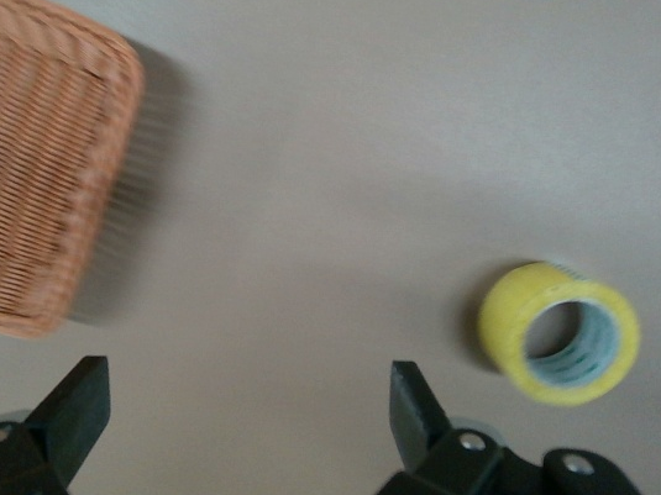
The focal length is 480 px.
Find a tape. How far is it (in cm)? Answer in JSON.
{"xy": [568, 378], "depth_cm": 39.6}
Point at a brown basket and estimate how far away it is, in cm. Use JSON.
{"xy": [11, 94], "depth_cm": 38.9}
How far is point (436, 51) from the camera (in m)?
0.385
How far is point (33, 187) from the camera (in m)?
0.402
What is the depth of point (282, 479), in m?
0.459
